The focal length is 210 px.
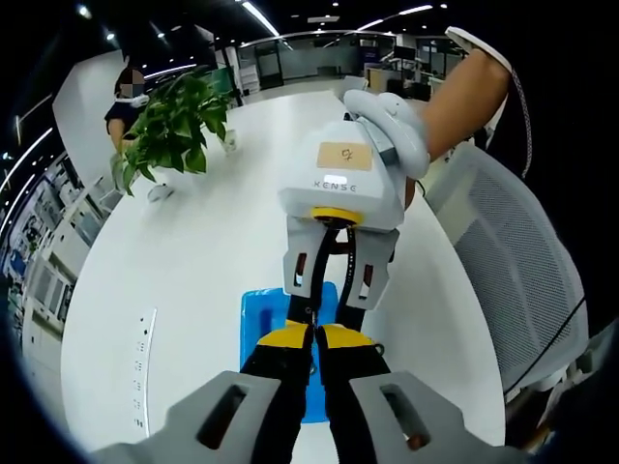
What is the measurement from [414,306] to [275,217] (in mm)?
304

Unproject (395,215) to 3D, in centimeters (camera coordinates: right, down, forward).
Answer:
(4.3, -0.9, 10.1)

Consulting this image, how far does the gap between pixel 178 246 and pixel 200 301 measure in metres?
0.172

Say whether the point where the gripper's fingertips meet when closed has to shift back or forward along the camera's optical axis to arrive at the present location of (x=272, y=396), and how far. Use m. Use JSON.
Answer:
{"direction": "back", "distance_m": 0.070}

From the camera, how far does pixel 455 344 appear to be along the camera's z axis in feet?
0.665

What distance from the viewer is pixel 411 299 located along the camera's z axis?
0.264 meters

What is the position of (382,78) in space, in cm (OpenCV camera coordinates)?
(165.2, -364.5, 359.9)

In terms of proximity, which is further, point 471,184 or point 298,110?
point 298,110

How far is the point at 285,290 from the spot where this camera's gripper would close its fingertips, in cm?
5.0

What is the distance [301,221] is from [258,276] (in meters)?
0.203

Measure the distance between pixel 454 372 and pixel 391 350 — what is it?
106mm

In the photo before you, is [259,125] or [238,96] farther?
[238,96]

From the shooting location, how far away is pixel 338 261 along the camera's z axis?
0.325m

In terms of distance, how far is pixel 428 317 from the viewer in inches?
9.45

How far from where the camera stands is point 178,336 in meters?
0.254

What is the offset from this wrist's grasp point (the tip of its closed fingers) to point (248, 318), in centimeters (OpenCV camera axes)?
(-8.5, 4.9, 11.6)

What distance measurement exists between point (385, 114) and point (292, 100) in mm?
1426

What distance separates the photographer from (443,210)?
0.375m

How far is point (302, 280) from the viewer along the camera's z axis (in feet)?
0.508

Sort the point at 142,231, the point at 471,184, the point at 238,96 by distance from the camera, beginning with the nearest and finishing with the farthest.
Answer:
the point at 471,184 → the point at 142,231 → the point at 238,96

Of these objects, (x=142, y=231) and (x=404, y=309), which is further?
(x=142, y=231)

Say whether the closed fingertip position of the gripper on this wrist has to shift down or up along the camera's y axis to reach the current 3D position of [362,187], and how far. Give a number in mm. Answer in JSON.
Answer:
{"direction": "up", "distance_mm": 78}

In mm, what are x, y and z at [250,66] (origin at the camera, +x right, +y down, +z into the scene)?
(-1737, -4698, 4124)

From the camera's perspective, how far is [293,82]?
487.7cm

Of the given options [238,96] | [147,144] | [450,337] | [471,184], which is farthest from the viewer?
[238,96]

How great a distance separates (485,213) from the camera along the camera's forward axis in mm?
283

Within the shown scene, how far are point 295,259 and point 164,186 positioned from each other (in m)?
0.627
